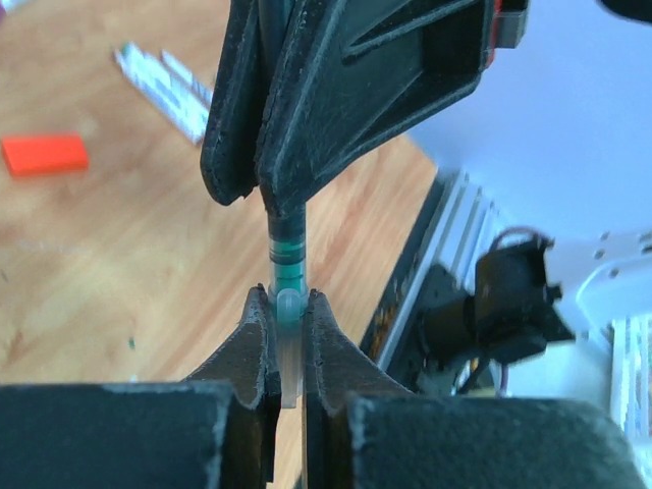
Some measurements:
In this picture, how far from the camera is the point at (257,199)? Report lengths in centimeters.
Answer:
Approximately 41.0cm
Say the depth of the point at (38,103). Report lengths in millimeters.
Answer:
Approximately 317mm
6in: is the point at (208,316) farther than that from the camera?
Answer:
Yep
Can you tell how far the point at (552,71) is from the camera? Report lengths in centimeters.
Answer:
Approximately 55.6cm
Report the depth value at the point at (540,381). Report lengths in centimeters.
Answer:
Approximately 56.3cm
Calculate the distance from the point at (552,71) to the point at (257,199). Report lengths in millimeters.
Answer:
Approximately 408mm
